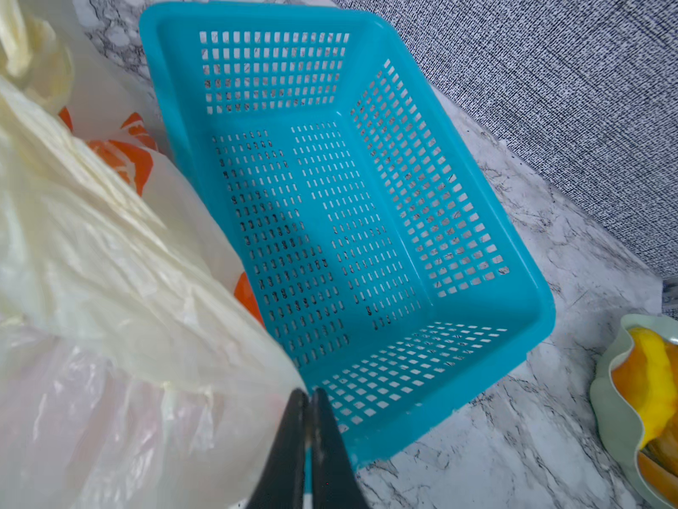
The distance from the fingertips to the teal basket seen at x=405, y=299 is 253mm.
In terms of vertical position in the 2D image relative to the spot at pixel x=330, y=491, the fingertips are further up.
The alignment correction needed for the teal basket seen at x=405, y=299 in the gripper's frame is 105mm to the right and 104mm down.
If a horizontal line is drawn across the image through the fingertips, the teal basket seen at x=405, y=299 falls above it.
